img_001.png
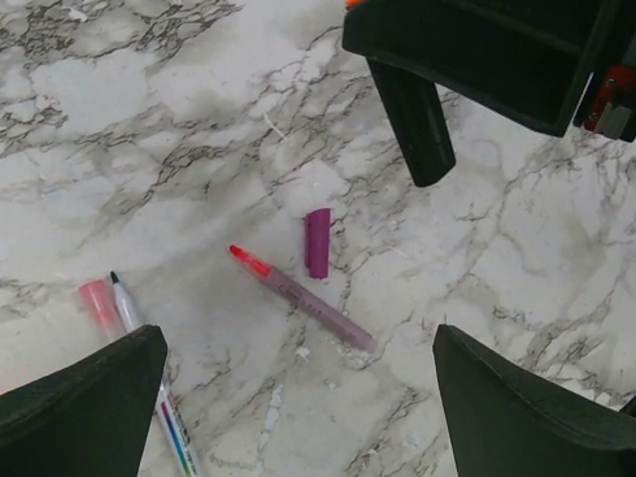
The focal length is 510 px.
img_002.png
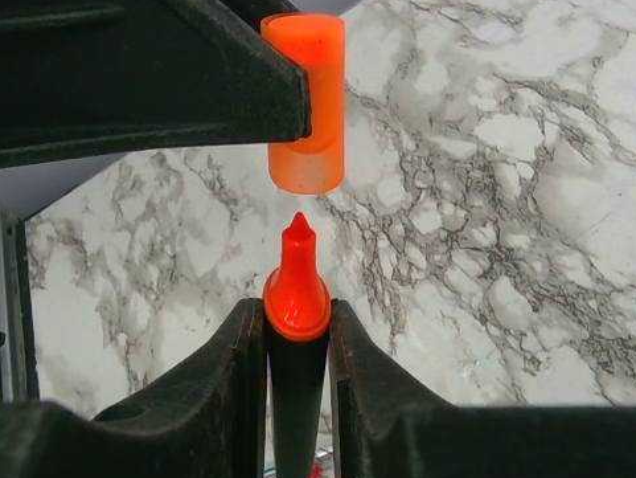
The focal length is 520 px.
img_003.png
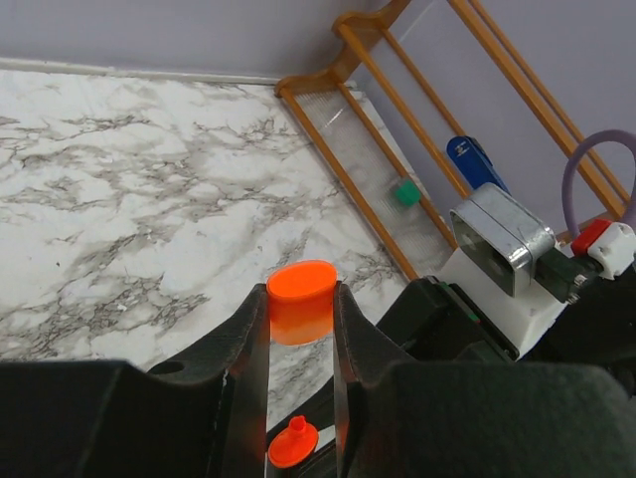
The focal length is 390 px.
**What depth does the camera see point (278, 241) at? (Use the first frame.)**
About 12.0 inches.

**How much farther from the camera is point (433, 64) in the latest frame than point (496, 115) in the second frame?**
14.2 inches.

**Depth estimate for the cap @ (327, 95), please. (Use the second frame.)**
About 3.8 inches.

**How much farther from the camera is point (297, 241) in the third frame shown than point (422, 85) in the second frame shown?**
3.4 inches.

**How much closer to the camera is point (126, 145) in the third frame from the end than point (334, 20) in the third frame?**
14.8 inches.

